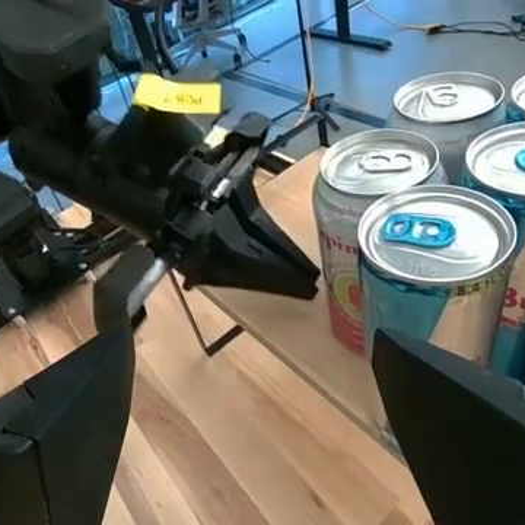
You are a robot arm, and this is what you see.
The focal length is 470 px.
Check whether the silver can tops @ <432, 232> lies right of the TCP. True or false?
true
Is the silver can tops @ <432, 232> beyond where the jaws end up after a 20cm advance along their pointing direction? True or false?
false
